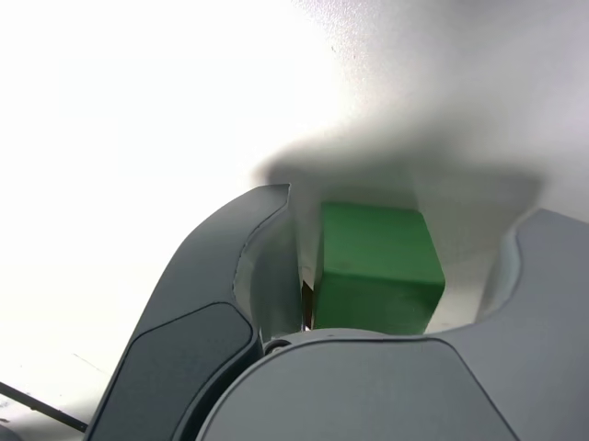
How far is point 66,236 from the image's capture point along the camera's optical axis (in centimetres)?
17.1

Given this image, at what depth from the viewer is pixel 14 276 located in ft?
0.635

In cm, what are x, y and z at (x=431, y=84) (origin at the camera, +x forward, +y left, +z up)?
(11.4, -4.4, 4.4)

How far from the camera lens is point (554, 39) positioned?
0.103m

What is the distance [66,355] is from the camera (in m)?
0.241

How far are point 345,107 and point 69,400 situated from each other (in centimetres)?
31.5

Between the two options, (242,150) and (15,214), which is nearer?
(242,150)

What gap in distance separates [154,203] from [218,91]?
0.060 meters

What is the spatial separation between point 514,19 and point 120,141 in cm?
13.6

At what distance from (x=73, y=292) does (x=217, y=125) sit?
0.139 metres

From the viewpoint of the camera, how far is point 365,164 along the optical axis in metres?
0.134

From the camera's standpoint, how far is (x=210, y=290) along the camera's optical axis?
0.078 metres

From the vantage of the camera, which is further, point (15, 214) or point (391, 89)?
point (15, 214)

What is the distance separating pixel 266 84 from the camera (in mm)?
119

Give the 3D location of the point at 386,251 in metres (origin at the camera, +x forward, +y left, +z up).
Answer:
(0.121, -0.032, -0.010)

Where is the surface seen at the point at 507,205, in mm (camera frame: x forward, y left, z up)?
(139, -84, 6)

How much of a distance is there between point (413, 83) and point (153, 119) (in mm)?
91

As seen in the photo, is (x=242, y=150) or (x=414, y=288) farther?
(x=242, y=150)

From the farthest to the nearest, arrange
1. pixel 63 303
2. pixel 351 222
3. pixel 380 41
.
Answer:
pixel 63 303 > pixel 351 222 > pixel 380 41

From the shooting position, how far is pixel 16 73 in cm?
12.3

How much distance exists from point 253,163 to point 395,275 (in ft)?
0.216

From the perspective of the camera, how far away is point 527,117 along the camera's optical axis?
11.8 cm

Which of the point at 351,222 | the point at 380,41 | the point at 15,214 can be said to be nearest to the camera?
the point at 380,41
